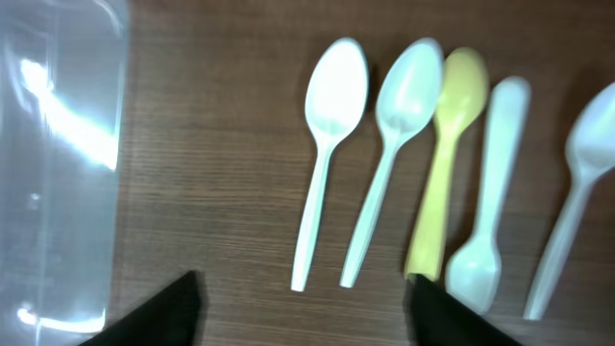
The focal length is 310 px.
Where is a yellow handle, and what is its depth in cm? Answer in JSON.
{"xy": [426, 250], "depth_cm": 20.7}
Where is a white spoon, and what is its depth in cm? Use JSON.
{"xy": [336, 97], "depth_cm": 19.3}
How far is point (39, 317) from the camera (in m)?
0.222
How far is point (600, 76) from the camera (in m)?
0.204
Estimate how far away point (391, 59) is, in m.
0.205
